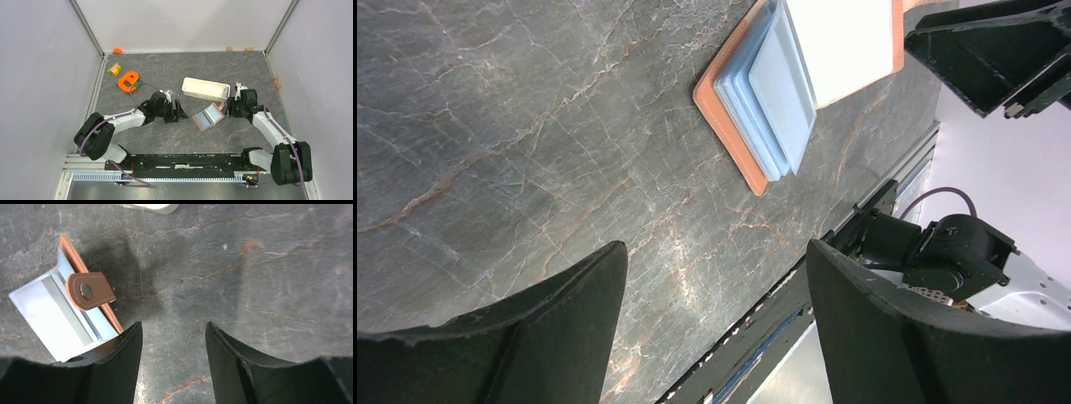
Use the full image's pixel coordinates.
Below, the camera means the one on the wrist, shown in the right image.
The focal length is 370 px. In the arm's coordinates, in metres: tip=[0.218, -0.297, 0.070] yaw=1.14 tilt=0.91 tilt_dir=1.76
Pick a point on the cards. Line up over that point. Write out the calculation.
Cards: pixel (769, 93)
Going straight down, the gripper lands at: (628, 206)
Offset right in the picture ~ 0.088 m
Offset up in the picture ~ 0.050 m
Picture right, in the arm's axes = (cos(yaw), sin(yaw)) = (cos(1.14), sin(1.14)) = (0.418, 0.909)
Picture up, in the arm's axes = (-sin(yaw), cos(yaw)) = (-0.909, 0.418)
Move = offset right * picture right + offset up * picture up = 0.088 * (0.418, 0.909) + 0.050 * (-0.909, 0.418) = (-0.009, 0.101) m
New position = tip + move = (0.218, -0.297) + (-0.009, 0.101) = (0.209, -0.196) m
Length of the move = sqrt((-0.009)**2 + 0.101**2) = 0.101 m
Lined up before moving (within 0.02 m)? 0.101 >= 0.02, so no
